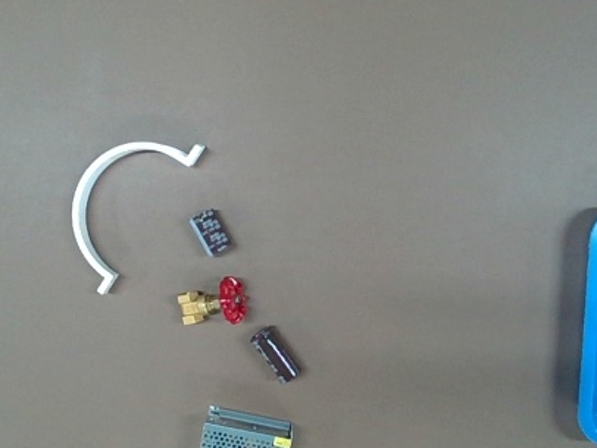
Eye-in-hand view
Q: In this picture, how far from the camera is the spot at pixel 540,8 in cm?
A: 64.6 centimetres
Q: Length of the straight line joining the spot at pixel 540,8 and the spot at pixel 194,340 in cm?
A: 52.5 centimetres
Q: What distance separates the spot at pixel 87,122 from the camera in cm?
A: 63.6 centimetres
